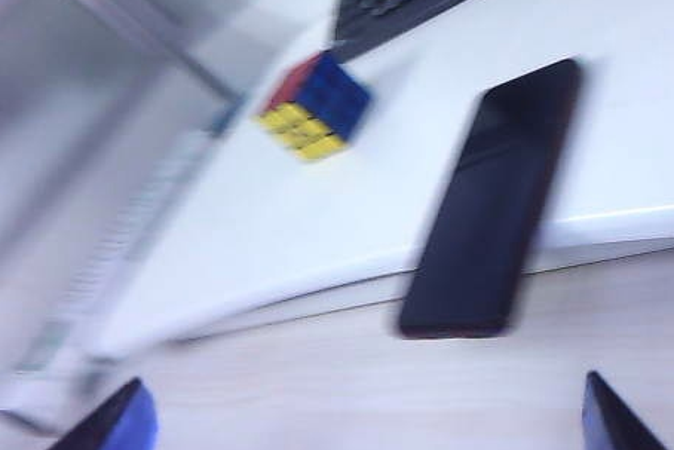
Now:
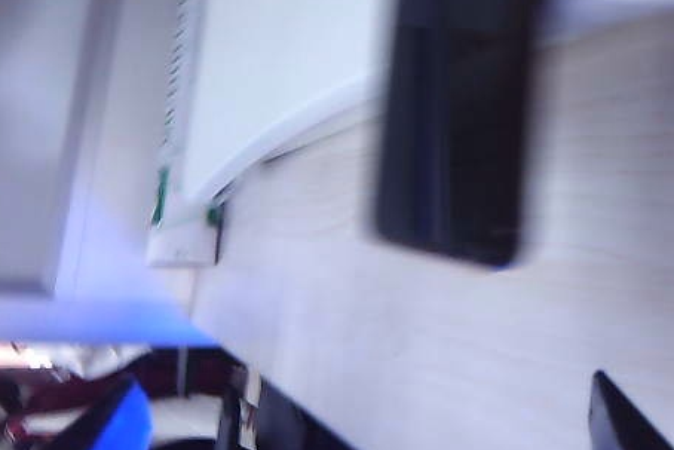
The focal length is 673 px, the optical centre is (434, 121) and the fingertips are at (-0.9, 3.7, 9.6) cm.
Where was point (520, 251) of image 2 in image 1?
[507, 328]
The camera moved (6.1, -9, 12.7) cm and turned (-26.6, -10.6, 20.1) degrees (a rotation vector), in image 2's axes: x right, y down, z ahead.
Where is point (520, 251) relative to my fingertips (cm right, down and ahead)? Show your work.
Match in image 1: (507, 328)
Lens distortion: small
With the camera's turn undone = (507, 328) rotated by (26.6, 10.6, -20.1) degrees = (647, -46)
Parallax in y = -46 - 251 = -297 px
Pixels from centre = -46 - 121 = -167 px
Depth = (focal length × move down - pixels from centre × move ahead) / parallax = (673 × (-9) - (-167) × 12.7) / (-297) = (-6057 - (-2120.9)) / (-297) = -3936.1 / (-297) = 13.3 cm
Right of the camera = (x - centre x) × depth / focal length = (520 - 434) × 13.3 / 673 = 1.7 cm
Down from the camera = (y - centre y) × depth / focal length = (251 - 121) × 13.3 / 673 = 2.6 cm
Offset = (right, down, depth) - fingertips = (1.7, 2.6, 13.3) - (-0.9, 3.7, 9.6) = (2.6, -1.1, 3.7) cm
Between the fingers? no
